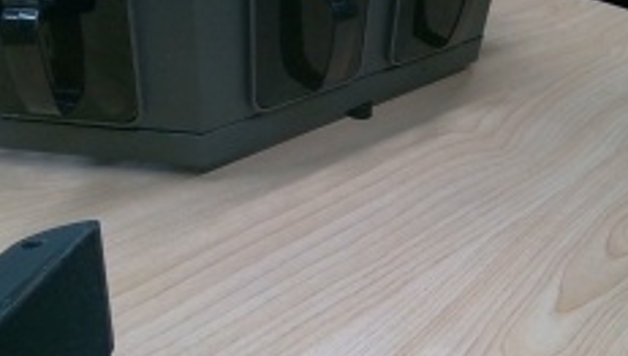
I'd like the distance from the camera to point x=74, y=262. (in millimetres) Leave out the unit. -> 93
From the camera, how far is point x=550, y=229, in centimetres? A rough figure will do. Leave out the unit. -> 37
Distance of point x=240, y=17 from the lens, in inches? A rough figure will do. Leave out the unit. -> 13
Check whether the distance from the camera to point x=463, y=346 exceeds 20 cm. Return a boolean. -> true
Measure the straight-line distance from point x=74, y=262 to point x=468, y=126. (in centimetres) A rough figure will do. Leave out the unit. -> 42
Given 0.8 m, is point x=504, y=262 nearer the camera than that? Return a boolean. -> true
